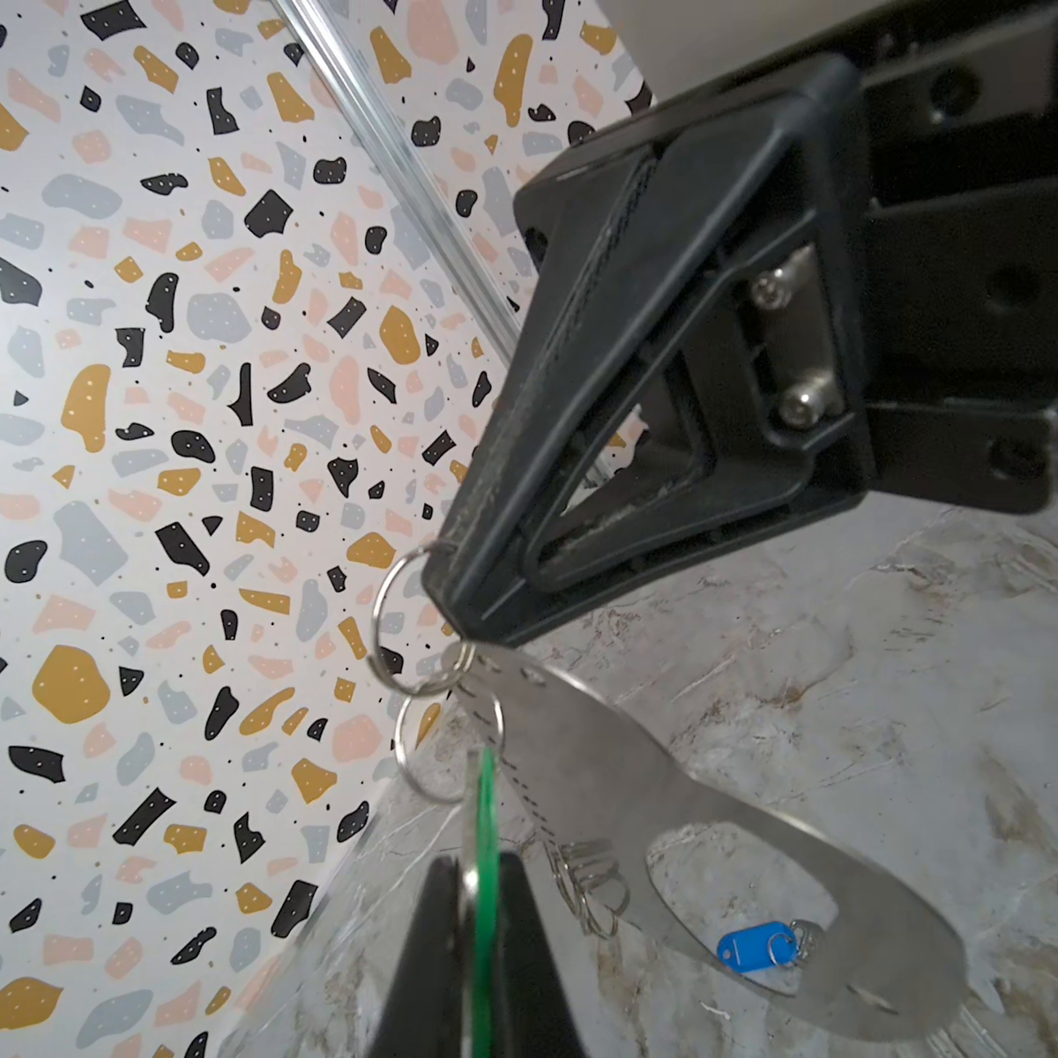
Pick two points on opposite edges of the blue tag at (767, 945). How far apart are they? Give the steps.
Physical size ≈ 4.8 cm
Edge pixels: (717, 956), (797, 939)
Size in pixels = sqrt((797 - 717)^2 + (956 - 939)^2) = 82 px
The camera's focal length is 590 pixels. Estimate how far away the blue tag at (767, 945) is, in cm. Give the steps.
Depth = focal length * physical size / size in pixels = 590 * 4.8 / 82 = 34.5 cm
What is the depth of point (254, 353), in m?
0.638
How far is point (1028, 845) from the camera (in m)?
0.324
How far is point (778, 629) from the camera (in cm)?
51.5
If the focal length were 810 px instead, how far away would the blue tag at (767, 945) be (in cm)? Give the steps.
Depth = focal length * physical size / size in pixels = 810 * 4.8 / 82 = 47.4 cm
